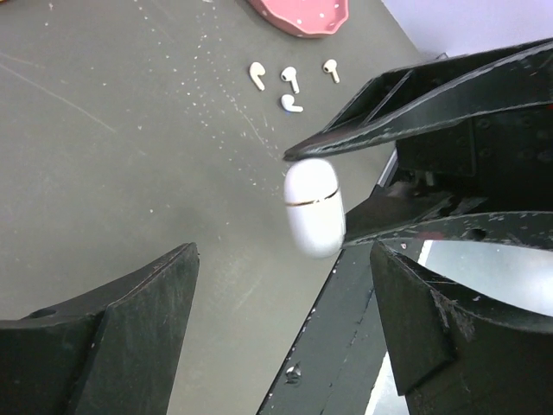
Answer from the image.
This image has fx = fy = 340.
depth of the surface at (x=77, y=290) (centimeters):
26
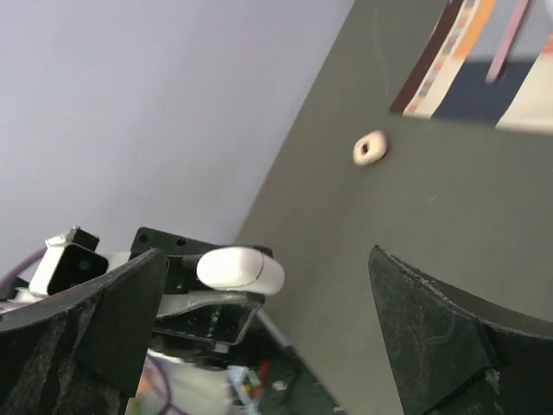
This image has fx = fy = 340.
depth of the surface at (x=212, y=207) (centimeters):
78
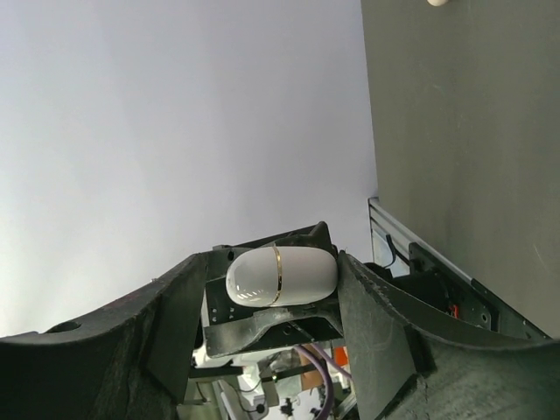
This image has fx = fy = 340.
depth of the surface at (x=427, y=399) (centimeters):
6
